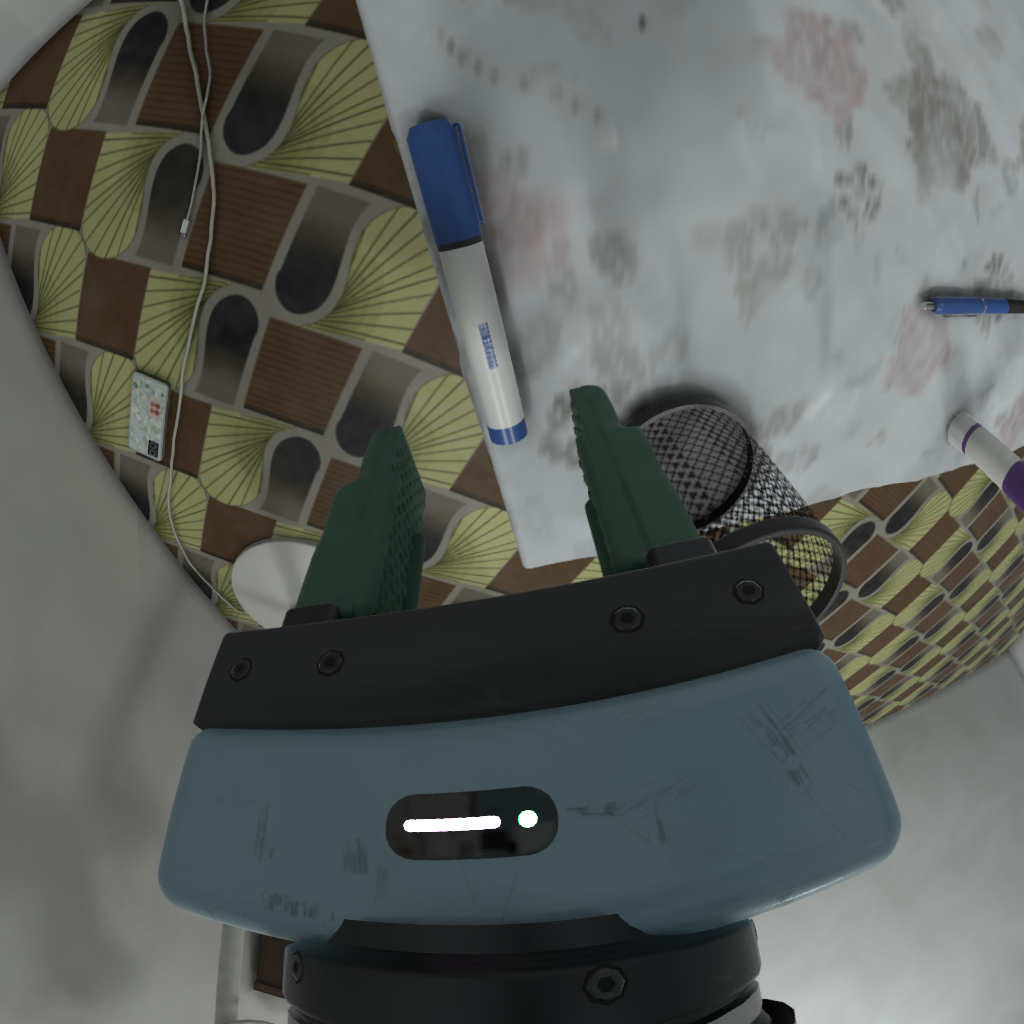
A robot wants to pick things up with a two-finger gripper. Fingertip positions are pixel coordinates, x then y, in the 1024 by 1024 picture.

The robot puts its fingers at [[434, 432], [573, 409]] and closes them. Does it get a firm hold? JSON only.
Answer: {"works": false, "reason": "off_balance"}

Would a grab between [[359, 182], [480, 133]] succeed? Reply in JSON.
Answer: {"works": false, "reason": "off_balance"}

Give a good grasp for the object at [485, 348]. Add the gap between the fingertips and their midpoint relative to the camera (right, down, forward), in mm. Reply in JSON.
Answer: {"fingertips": [[425, 298], [521, 276]], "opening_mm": 39, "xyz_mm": [-15, -89, 173]}

